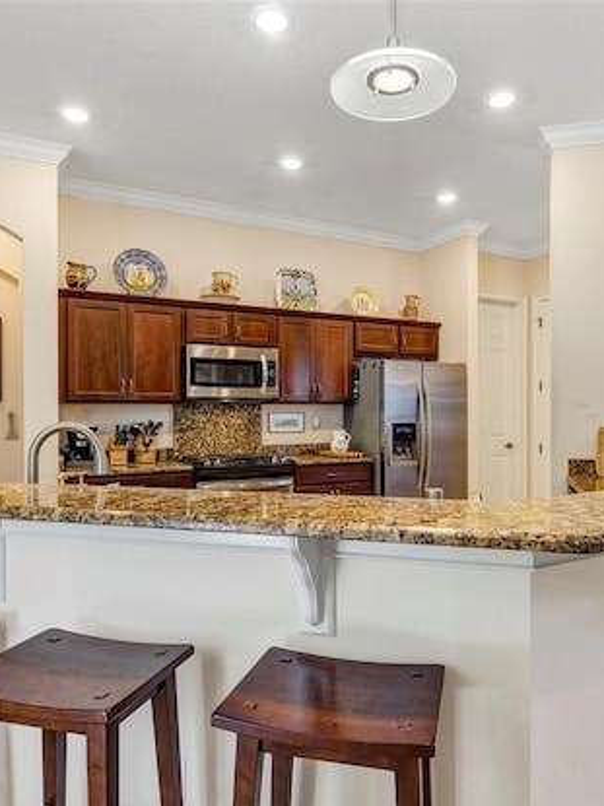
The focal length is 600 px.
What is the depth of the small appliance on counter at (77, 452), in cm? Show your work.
Edges: (93, 429), (94, 471)
True span ≈ 30.1 cm
Apparent span = √((94 - 93)² + (471 - 429)²) = 42 px
Depth = focal length · true span / apparent span = 600 · 30.1 / 42 = 430.0 cm
